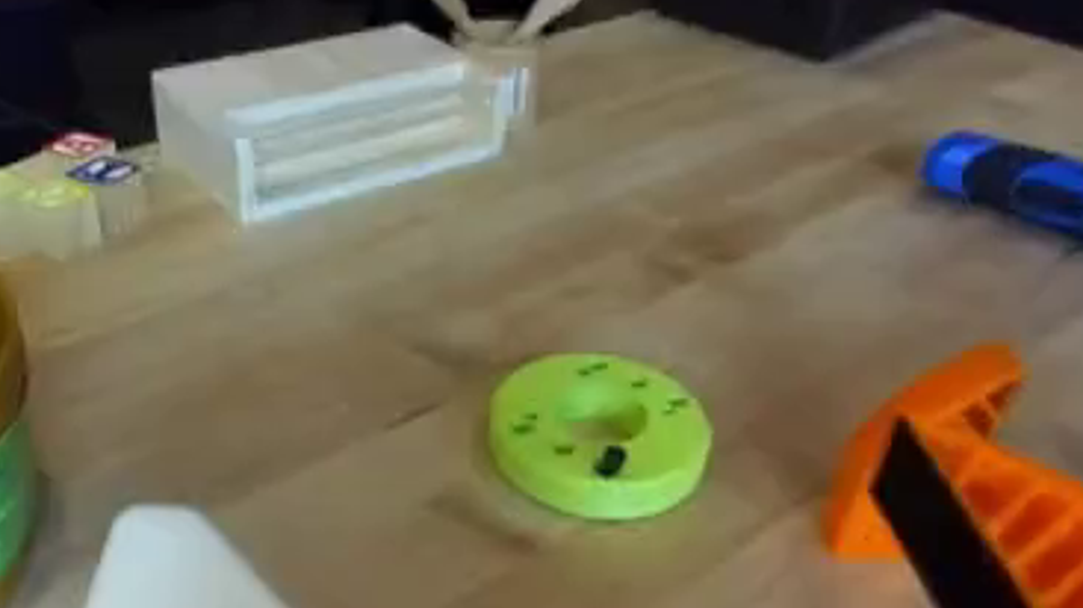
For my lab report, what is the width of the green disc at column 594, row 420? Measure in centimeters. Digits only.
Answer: 8.9
